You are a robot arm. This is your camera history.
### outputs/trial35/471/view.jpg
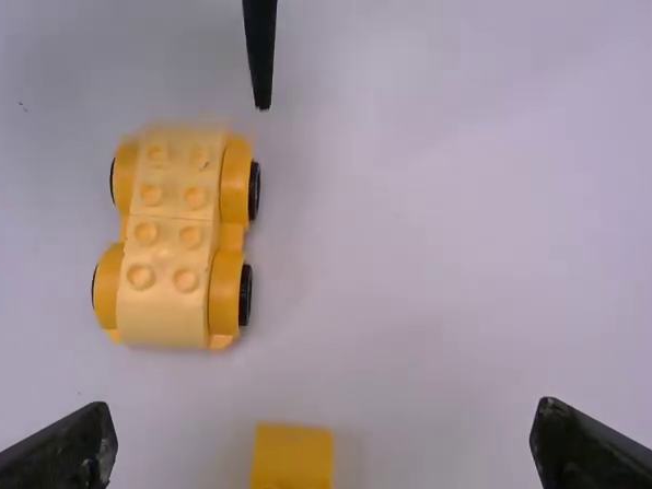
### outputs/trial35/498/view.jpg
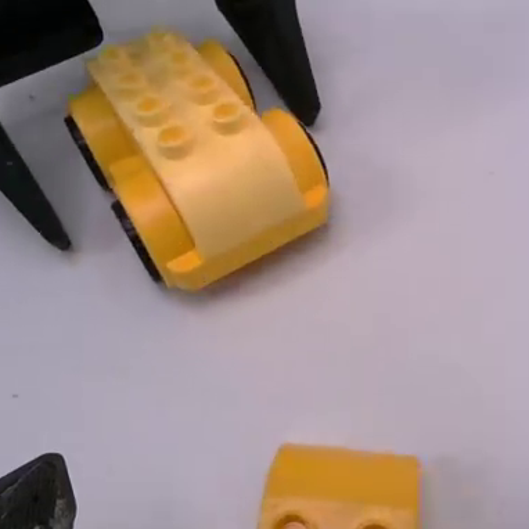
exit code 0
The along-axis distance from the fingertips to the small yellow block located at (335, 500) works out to 1 cm.
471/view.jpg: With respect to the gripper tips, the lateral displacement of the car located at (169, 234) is 6 cm to the left.
